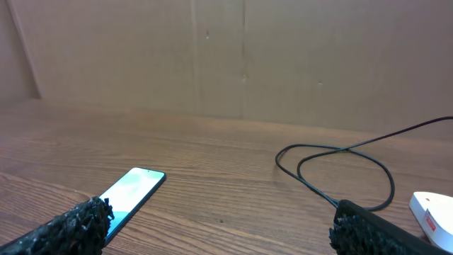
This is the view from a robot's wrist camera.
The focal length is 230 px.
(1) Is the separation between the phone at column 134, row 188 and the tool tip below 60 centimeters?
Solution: yes
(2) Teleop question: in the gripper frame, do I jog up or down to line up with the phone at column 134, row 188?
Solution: down
